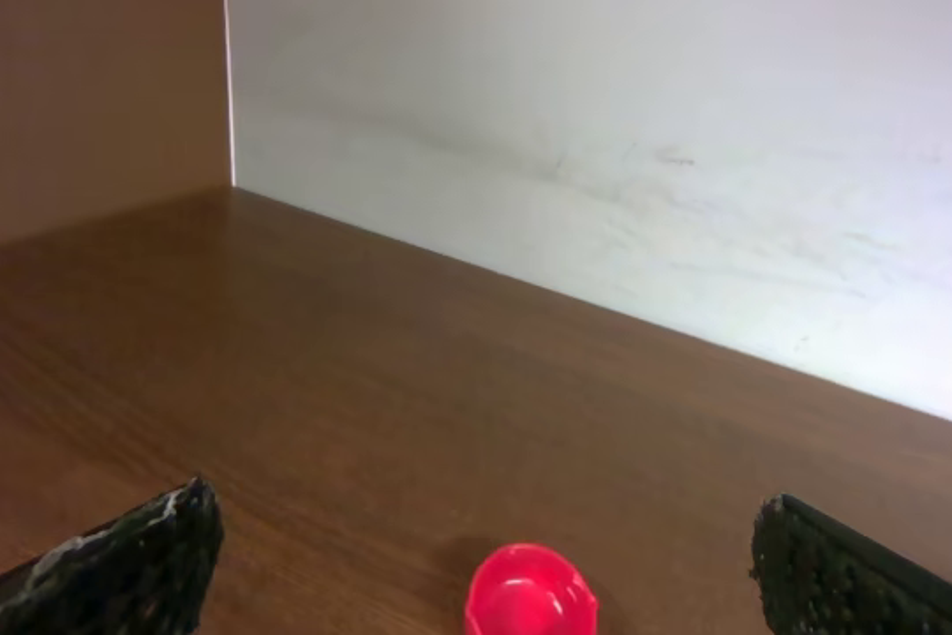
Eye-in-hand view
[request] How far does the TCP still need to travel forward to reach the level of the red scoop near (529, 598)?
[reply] approx. 12.0cm
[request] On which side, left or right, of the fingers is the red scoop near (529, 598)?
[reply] right
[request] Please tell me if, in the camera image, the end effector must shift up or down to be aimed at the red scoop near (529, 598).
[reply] down
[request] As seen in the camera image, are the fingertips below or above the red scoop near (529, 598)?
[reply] above
